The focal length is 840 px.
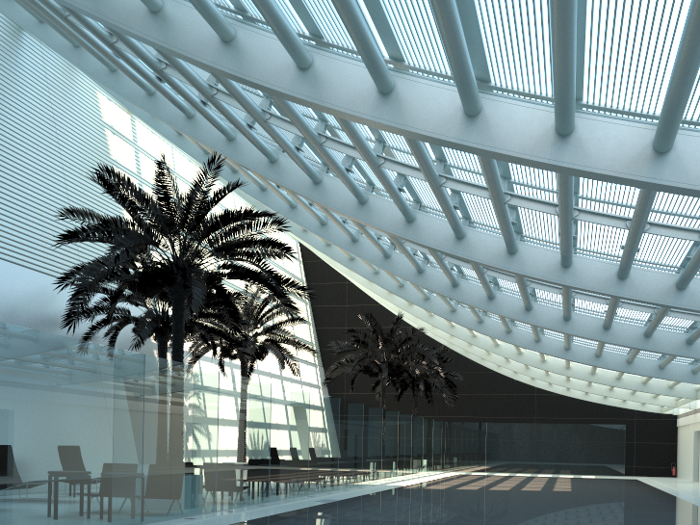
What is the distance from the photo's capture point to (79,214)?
16931mm

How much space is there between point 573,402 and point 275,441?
28.6 m

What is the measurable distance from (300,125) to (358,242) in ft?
32.7

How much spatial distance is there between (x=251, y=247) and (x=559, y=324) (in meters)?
7.88

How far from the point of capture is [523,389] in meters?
44.4

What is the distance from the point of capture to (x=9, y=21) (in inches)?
998

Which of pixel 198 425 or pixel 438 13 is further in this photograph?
pixel 198 425

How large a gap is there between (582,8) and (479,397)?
128 feet

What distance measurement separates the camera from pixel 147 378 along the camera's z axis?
13.1 m

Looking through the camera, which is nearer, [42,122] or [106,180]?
[106,180]

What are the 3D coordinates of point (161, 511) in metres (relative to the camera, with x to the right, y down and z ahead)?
(-3.08, 3.97, 13.21)

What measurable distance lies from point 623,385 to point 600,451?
38.2ft

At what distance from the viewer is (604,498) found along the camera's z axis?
22.7 meters

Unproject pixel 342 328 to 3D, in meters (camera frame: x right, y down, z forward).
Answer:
(-0.44, 3.71, 47.63)

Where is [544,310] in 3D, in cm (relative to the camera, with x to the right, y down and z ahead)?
(472, 115, 2049)

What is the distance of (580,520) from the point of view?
602 inches

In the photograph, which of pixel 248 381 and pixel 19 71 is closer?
pixel 248 381

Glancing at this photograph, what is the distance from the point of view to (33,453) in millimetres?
10222

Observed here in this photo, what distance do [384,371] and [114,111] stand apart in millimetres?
13264

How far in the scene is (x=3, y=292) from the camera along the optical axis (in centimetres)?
2101

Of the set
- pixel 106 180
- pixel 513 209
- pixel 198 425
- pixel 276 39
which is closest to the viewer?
pixel 276 39

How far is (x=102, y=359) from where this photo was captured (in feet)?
39.2

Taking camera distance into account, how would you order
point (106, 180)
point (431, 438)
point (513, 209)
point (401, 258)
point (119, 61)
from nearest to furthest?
point (513, 209) < point (119, 61) < point (106, 180) < point (401, 258) < point (431, 438)
